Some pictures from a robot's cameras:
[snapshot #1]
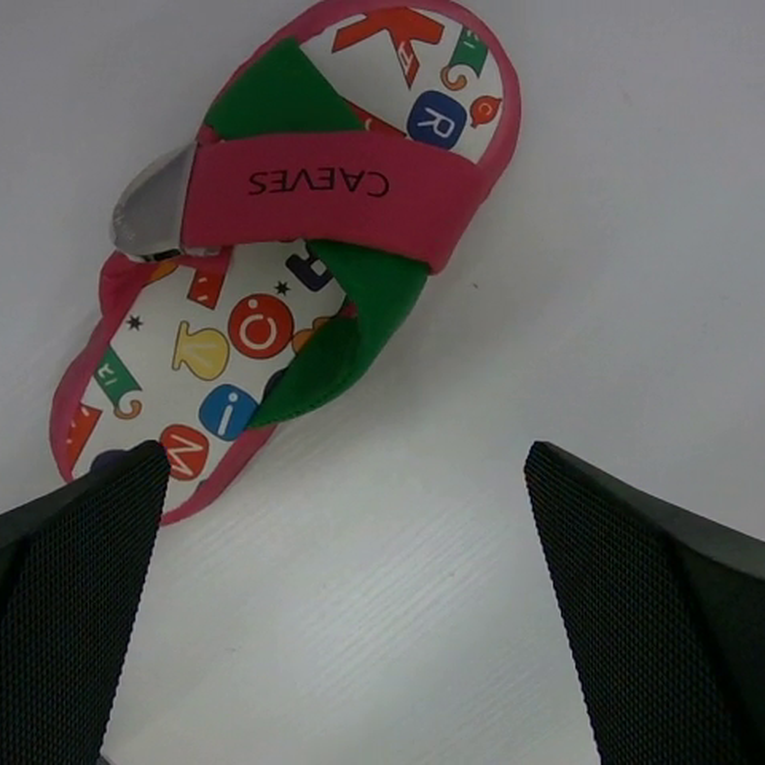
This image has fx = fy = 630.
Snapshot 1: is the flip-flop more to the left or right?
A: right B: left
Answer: B: left
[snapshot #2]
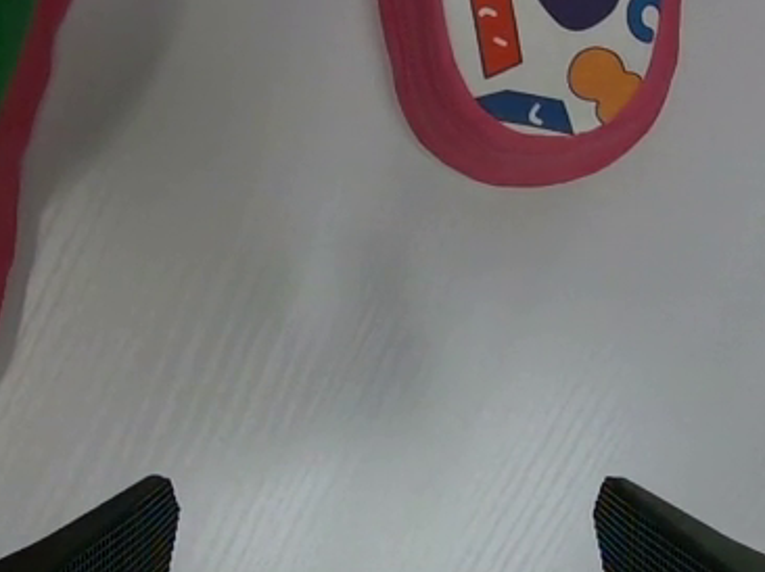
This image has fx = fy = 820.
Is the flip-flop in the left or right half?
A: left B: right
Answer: B: right
